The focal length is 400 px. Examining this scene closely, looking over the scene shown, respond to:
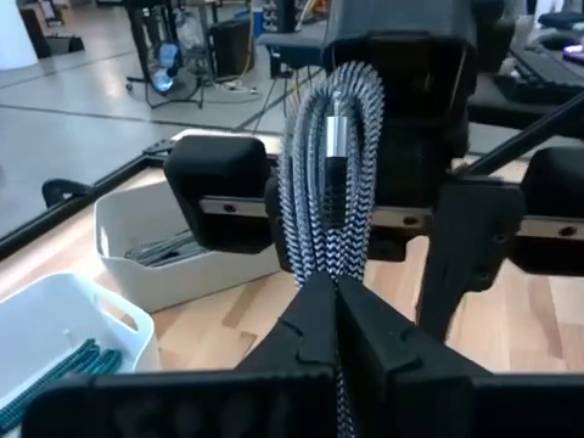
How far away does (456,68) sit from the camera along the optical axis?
0.12m

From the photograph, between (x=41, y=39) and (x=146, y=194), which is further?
(x=41, y=39)

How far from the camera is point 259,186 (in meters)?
0.17

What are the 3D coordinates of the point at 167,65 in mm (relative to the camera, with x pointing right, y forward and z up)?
(-1227, 3922, 1517)

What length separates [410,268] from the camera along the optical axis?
17.60 inches

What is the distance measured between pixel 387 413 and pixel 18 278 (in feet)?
1.77

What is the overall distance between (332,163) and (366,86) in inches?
1.07

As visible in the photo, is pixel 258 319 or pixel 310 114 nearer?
pixel 310 114

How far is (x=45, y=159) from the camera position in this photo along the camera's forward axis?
300.0cm

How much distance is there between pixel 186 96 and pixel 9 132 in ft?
5.20

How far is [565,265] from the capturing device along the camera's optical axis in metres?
0.16

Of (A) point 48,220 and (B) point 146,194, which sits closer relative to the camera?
(B) point 146,194

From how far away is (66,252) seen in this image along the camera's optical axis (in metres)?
0.52

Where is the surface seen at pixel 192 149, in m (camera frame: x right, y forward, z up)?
(-0.041, 0.163, 0.029)

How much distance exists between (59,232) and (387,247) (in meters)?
0.53

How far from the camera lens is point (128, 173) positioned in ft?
2.25

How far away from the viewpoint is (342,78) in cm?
12.2

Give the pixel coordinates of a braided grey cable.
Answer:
[330, 172]
